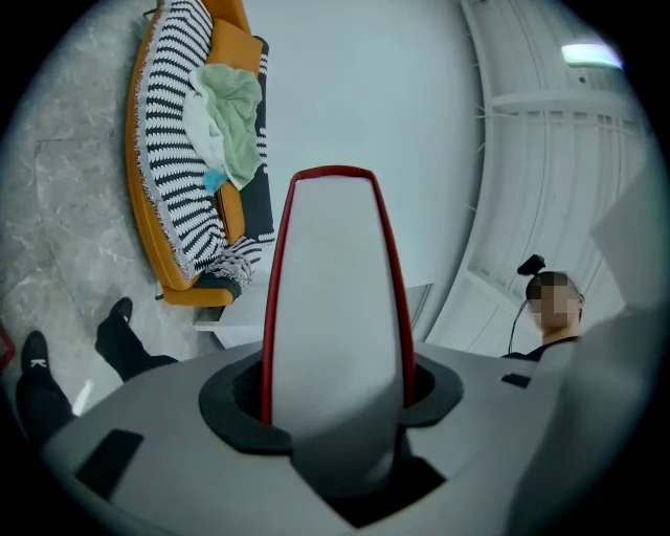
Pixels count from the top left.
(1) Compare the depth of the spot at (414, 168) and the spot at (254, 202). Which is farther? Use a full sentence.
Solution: Measured from the camera, the farther of the spot at (414, 168) and the spot at (254, 202) is the spot at (414, 168).
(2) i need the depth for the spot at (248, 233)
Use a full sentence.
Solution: The spot at (248, 233) lies at roughly 98.9 cm from the camera.
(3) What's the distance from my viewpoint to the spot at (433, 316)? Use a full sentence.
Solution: The distance between the lens and the spot at (433, 316) is 208.7 cm.
